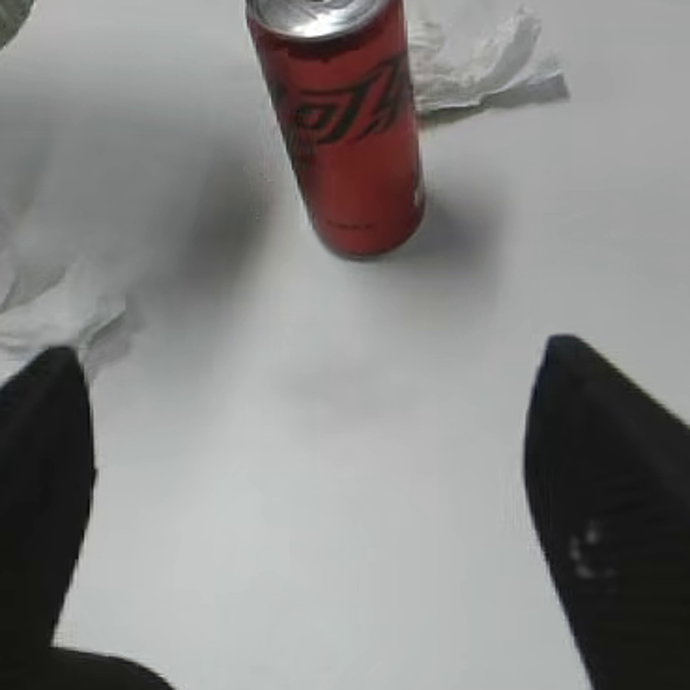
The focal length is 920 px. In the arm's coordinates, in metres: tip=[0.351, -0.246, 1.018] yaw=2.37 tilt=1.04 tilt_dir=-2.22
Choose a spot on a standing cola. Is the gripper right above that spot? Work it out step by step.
Standing cola: at (337, 92)
Where the gripper would land: (449, 684)
Gap right in the picture ≈ -0.013 m
Gap up in the picture ≈ 0.171 m
Picture right, in the arm's axes = (cos(yaw), sin(yaw)) = (cos(2.37), sin(2.37)) = (-0.717, 0.697)
Picture up, in the arm's axes = (-sin(yaw), cos(yaw)) = (-0.697, -0.717)
Move = gap right × picture right + gap up × picture up = -0.013 × (-0.717, 0.697) + 0.171 × (-0.697, -0.717) = (-0.110, -0.132) m
New position = tip + move = (0.351, -0.246) + (-0.110, -0.132) = (0.241, -0.378) m
Length of the move = √((-0.110)² + (-0.132)²) = 0.172 m
Lined up (within 0.02 m)? 0.172 ≥ 0.02, so no
